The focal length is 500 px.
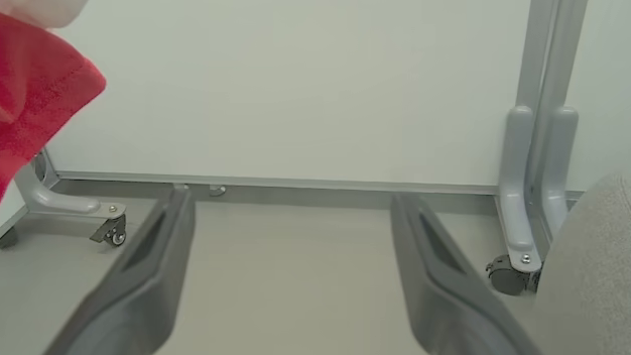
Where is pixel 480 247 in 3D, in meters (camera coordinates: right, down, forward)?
(0.286, 0.122, 0.895)

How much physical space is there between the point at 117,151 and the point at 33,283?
30.3cm

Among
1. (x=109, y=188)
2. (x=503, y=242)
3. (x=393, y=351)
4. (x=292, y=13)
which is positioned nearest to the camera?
(x=393, y=351)

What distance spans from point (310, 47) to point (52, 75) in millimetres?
698

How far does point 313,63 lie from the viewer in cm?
84.2

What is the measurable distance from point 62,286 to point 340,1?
697mm

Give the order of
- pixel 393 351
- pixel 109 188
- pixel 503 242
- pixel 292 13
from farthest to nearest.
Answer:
pixel 109 188, pixel 503 242, pixel 292 13, pixel 393 351

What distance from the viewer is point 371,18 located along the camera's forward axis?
2.593 feet

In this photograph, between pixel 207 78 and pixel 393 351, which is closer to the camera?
pixel 393 351

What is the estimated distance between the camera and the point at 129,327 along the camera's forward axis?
0.078 meters

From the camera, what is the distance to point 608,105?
80.7 cm

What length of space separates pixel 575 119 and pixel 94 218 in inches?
34.08

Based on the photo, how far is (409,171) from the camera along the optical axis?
0.931 metres

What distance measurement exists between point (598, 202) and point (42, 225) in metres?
1.012

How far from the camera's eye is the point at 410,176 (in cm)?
93.4

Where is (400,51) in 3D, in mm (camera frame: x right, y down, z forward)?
(137, -204, 813)

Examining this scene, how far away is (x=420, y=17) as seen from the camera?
2.560ft

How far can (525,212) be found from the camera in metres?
0.857

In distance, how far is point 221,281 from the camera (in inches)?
33.92

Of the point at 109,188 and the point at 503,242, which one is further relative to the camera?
the point at 109,188

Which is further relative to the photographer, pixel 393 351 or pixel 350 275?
pixel 350 275

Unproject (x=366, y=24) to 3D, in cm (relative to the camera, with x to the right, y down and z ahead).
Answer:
(8.1, -24.5, 79.6)

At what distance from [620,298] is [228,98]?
0.682 metres
